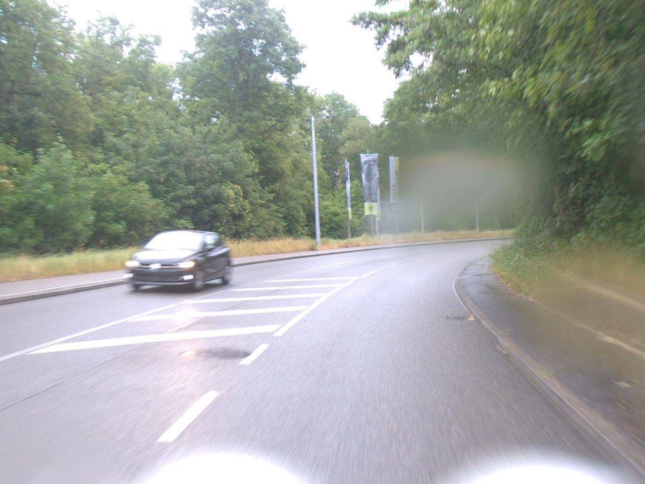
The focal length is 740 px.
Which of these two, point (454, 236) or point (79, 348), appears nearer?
point (79, 348)

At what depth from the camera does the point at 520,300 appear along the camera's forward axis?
14.9m

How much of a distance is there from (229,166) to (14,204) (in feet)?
51.9

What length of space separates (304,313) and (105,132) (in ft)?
112

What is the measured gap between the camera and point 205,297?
17.0 metres

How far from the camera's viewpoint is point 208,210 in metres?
42.3

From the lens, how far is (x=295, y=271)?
26808mm

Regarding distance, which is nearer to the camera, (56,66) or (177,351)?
(177,351)

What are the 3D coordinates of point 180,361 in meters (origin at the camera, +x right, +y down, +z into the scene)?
(-1.63, 1.30, 8.62)

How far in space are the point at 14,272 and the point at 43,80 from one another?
18.3 metres

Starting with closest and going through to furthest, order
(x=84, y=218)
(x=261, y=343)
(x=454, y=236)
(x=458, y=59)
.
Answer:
1. (x=261, y=343)
2. (x=458, y=59)
3. (x=84, y=218)
4. (x=454, y=236)

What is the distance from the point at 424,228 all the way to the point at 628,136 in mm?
66671

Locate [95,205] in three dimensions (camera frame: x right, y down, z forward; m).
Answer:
(-10.12, -1.53, 33.67)

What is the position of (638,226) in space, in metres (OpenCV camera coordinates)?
(5.14, -0.23, 11.65)

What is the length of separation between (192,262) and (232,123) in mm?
35997

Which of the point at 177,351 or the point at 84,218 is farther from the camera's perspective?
the point at 84,218

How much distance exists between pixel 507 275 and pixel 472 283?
6.75ft

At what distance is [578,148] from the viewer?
39.2 feet

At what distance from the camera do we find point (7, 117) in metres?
35.7

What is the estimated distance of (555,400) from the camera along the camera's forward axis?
682 cm

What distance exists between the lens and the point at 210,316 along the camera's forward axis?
13123mm

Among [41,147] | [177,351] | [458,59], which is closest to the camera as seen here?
[177,351]

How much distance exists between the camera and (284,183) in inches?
2253
